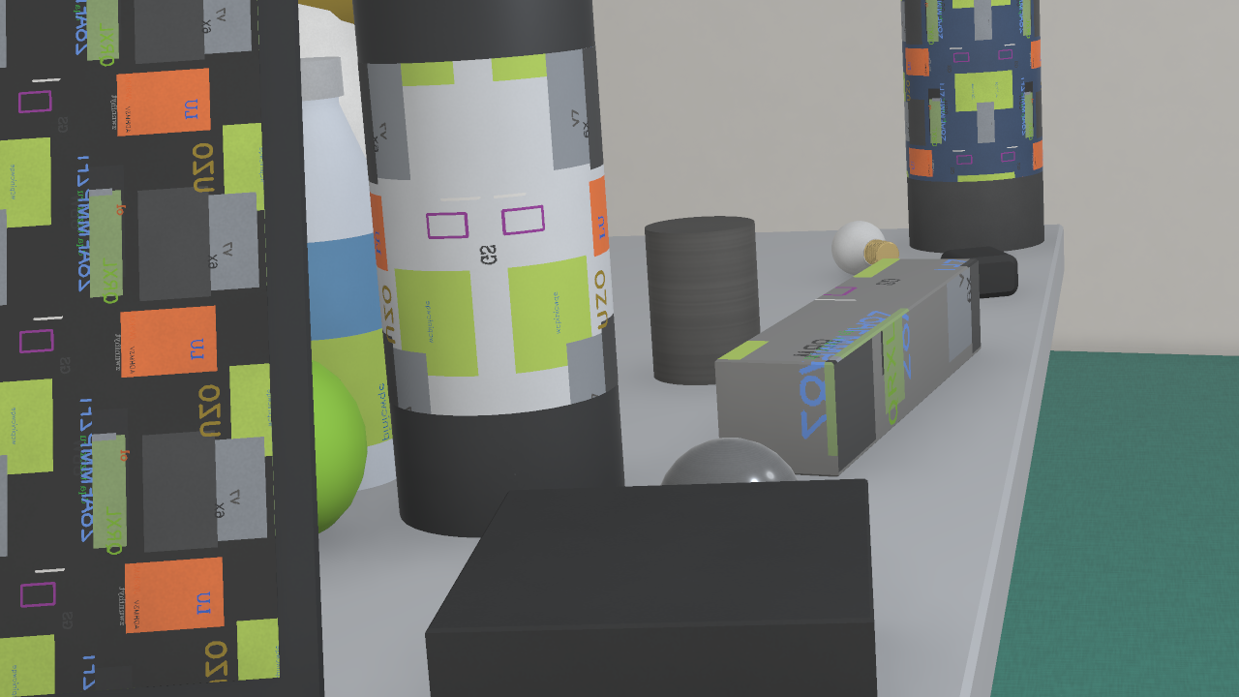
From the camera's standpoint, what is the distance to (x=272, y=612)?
0.457 metres

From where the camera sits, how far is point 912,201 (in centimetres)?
110.6

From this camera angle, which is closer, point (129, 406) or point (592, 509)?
point (129, 406)

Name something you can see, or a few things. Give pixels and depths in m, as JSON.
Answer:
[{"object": "bulb", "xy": [861, 247], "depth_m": 1.019}, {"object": "cylinder", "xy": [700, 293], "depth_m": 0.802}]

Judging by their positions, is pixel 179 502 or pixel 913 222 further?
pixel 913 222

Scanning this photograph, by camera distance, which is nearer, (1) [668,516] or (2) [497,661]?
(2) [497,661]

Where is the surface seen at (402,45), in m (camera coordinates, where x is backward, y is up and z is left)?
(-0.594, 0.092, 0.066)

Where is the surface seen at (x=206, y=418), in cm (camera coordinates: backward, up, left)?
(-46.7, -1.7, 9.9)

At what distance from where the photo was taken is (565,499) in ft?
1.675

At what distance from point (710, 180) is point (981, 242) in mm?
3338

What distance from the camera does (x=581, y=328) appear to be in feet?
2.029

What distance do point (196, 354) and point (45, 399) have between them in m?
0.037

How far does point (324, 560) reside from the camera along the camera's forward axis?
608 mm

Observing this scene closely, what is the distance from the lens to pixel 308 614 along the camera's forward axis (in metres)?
0.458

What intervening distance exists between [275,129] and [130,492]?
0.314 feet

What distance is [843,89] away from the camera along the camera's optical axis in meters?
4.226

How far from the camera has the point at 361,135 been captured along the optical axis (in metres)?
0.868

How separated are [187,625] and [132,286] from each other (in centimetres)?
8.4
